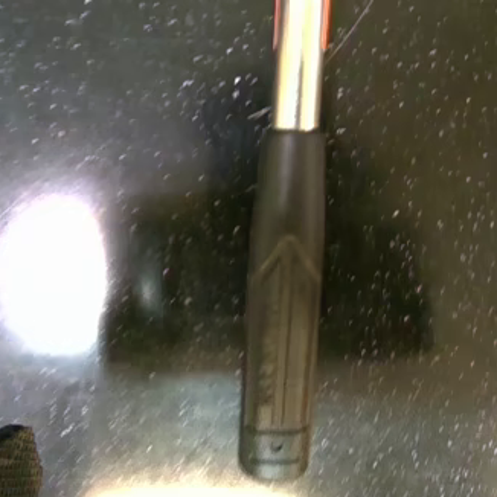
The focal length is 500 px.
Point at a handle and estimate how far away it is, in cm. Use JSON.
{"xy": [284, 336], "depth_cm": 10.9}
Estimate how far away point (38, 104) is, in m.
0.105
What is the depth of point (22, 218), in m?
0.111
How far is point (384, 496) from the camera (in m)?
0.135
